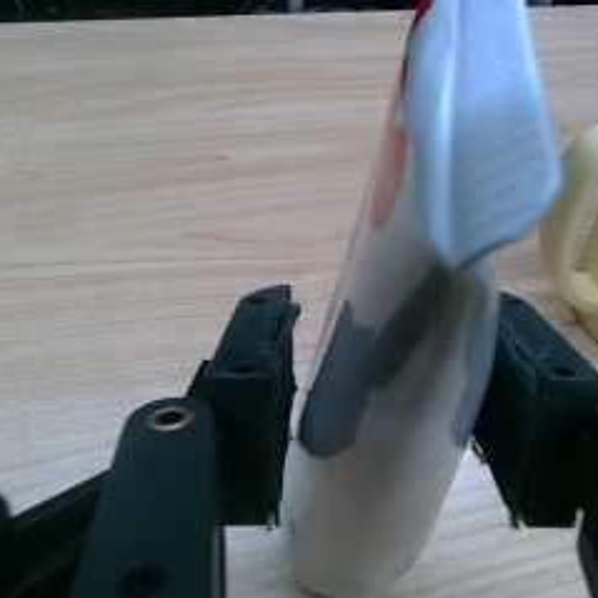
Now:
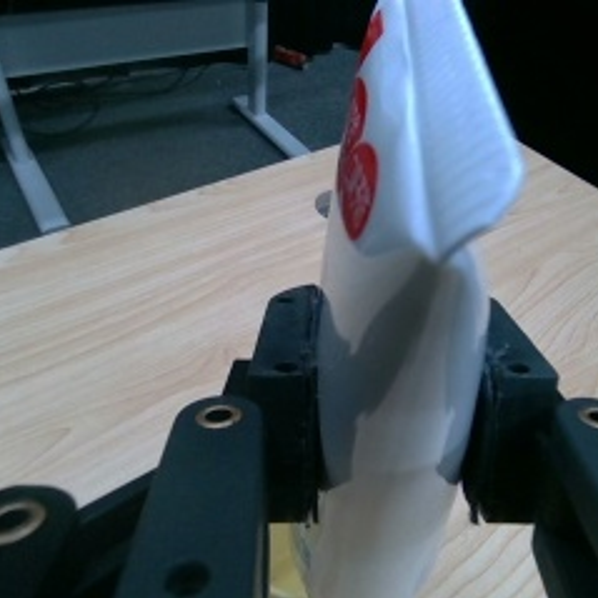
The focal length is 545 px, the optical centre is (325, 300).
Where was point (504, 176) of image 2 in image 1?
moved
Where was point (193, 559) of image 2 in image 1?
on the gripper
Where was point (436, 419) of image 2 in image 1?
moved
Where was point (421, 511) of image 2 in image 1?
moved
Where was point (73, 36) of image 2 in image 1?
out of view
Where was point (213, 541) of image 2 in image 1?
on the gripper
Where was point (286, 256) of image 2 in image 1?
out of view
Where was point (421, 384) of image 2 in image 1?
moved
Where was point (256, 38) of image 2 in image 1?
out of view
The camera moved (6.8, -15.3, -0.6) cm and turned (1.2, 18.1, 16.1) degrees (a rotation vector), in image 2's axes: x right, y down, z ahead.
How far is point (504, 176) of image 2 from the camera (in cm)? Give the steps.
In image 1: it moved, so can't triangulate
Depth ~ 5.8 cm
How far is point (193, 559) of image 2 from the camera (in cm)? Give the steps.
In image 1: it moves with the camera, so can't triangulate
Depth ~ 5.0 cm
